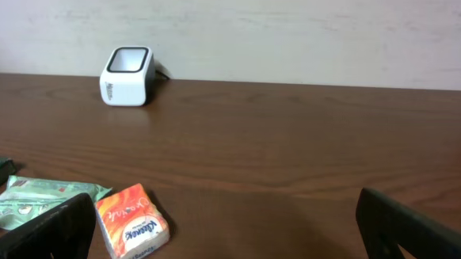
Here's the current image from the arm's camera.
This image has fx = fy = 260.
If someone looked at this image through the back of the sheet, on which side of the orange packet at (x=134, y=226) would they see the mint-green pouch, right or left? right
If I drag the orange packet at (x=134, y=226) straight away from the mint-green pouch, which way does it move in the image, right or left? right
